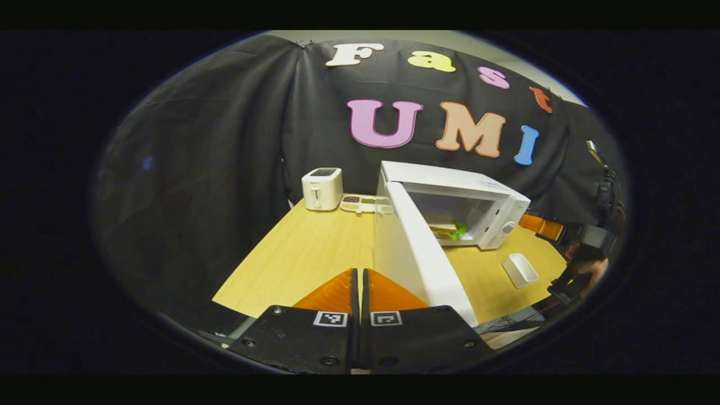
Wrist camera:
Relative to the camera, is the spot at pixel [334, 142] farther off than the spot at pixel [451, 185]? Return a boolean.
True

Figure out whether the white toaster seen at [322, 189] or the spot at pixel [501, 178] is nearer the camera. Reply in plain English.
Looks like the white toaster seen at [322, 189].

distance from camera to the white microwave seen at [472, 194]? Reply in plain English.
I'd say 14.1 inches.

